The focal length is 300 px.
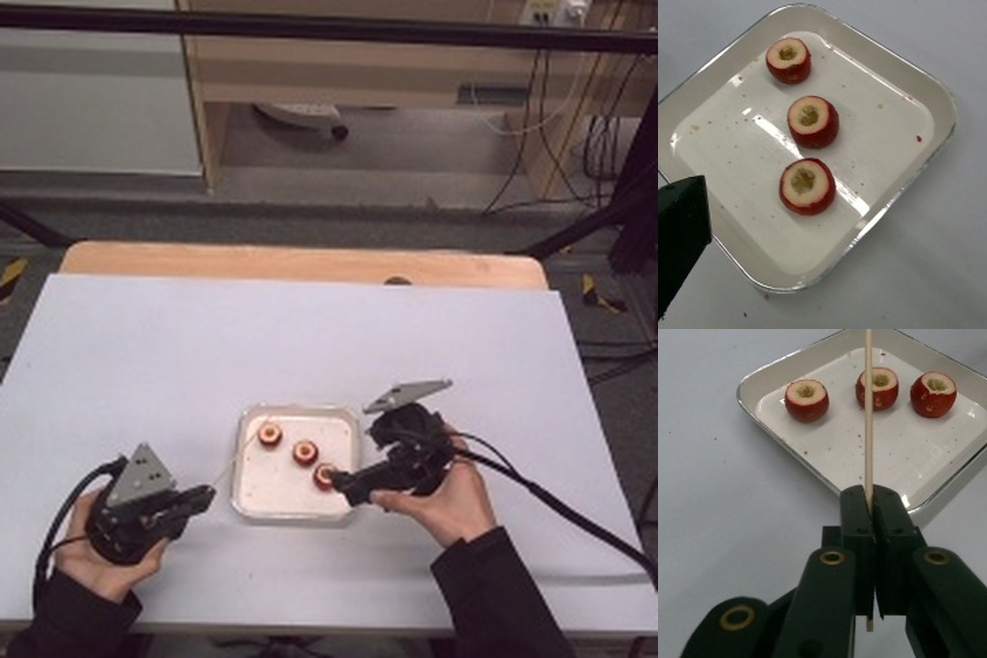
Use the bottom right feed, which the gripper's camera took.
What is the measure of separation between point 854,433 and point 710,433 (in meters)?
0.097

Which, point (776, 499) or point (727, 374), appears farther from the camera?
point (727, 374)

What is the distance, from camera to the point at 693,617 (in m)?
0.139

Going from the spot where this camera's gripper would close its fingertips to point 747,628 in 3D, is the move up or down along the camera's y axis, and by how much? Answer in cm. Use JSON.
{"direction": "down", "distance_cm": 1.7}

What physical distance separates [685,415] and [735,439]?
44 millimetres

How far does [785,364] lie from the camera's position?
0.729 ft

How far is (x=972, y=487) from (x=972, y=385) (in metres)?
0.088

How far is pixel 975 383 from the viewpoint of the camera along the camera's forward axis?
21.5 centimetres

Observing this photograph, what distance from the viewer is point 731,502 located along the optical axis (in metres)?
0.174

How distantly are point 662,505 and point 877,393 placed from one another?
14.9 centimetres

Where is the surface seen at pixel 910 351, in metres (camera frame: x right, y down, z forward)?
(0.073, -0.117, 0.241)

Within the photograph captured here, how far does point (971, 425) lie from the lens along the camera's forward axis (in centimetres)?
20.6

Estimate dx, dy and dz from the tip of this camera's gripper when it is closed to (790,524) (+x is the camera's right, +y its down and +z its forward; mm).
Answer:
(-33, 9, 53)

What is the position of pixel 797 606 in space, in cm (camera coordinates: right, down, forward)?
(-0.5, 2.1, 5.6)

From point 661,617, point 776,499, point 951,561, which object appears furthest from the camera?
point 776,499

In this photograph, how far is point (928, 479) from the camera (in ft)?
0.589

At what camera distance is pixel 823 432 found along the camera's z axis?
0.658 ft

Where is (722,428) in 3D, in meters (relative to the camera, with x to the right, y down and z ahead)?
(-0.068, -0.045, 0.207)

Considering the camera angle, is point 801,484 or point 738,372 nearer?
point 801,484

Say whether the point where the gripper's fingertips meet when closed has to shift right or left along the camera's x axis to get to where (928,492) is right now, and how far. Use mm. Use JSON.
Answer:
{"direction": "right", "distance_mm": 48}

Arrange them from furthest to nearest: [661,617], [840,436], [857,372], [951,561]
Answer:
1. [857,372]
2. [840,436]
3. [661,617]
4. [951,561]

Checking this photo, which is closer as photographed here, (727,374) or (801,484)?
(801,484)

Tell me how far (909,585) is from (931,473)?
12.4cm

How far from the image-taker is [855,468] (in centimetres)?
18.4

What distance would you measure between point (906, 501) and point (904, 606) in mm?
102

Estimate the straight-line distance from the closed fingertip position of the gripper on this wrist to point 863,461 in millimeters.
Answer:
80

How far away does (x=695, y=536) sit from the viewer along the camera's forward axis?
162 millimetres
